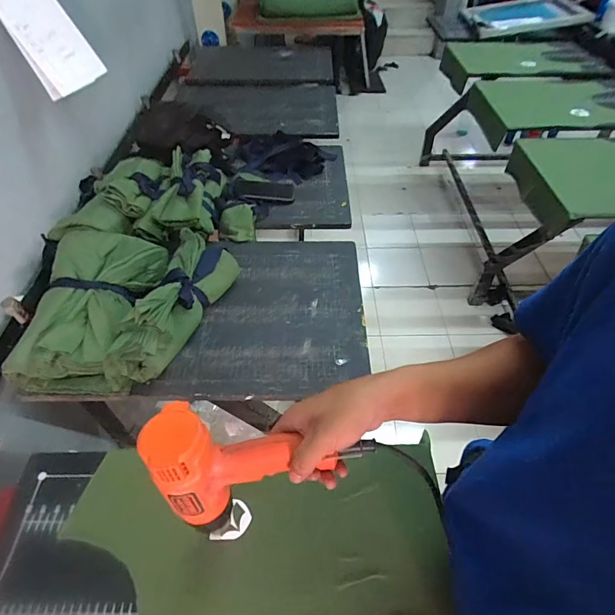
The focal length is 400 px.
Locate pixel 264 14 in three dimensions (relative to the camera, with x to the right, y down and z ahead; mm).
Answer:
(-180, -1219, 1663)

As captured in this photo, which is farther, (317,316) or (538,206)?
(538,206)

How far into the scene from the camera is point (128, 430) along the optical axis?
1.037m

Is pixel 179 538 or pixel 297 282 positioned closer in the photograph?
pixel 179 538

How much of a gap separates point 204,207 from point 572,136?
3.598 ft

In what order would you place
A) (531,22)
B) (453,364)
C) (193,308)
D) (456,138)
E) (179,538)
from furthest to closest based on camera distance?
(456,138), (531,22), (193,308), (179,538), (453,364)

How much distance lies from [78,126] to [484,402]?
0.992m

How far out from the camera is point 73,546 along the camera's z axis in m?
0.518

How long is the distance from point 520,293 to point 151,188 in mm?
1555

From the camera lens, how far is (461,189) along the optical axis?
2.284 metres

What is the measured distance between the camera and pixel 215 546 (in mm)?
518

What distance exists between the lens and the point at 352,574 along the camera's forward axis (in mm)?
499

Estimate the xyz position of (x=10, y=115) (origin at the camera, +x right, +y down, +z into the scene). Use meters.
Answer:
(-0.579, -0.374, 0.779)

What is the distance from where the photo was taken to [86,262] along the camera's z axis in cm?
74.3

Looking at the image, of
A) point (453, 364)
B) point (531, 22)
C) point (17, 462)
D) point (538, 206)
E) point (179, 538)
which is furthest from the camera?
point (531, 22)

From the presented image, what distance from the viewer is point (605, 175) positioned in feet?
3.601

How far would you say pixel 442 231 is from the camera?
2.089 m

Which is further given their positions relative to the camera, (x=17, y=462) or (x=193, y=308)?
(x=17, y=462)

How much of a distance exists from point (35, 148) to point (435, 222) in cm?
178.5

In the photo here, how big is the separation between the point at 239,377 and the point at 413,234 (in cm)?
162.6

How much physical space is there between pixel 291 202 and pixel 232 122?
42.4cm

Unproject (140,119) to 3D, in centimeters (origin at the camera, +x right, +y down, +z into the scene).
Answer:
(-42.1, -47.5, 100.9)

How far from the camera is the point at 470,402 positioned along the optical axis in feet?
1.380
